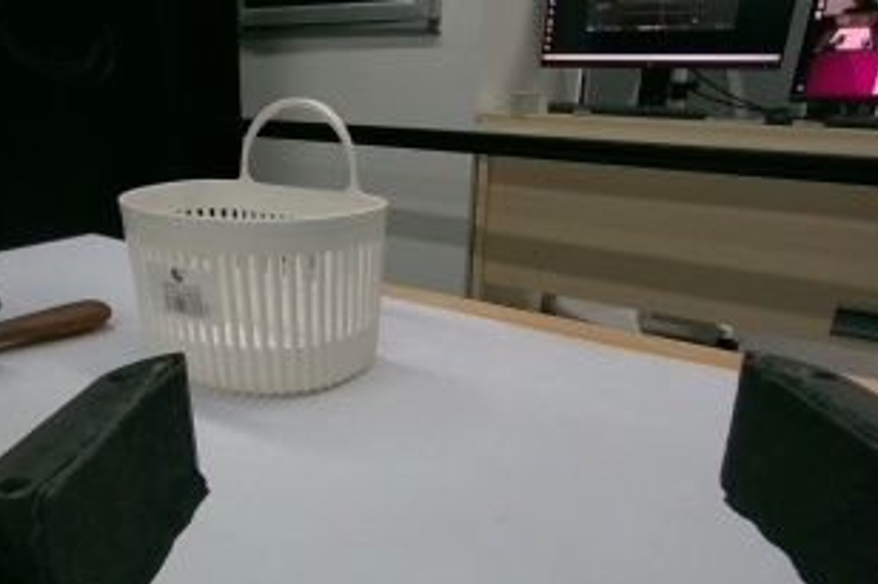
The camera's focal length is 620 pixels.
(1) 0.3 m of clearance, enough for the white basket? (yes/no)
Solution: yes
(2) please estimate depth for the handle at x=295, y=103
Solution: 0.381 m
(3) How far into the scene is the white basket, counting from the camera?
Solution: 0.308 m
(4) Report the point-to-point distance between the white basket at x=255, y=252 and the handle at x=295, y=103.
Solution: 0.126 m
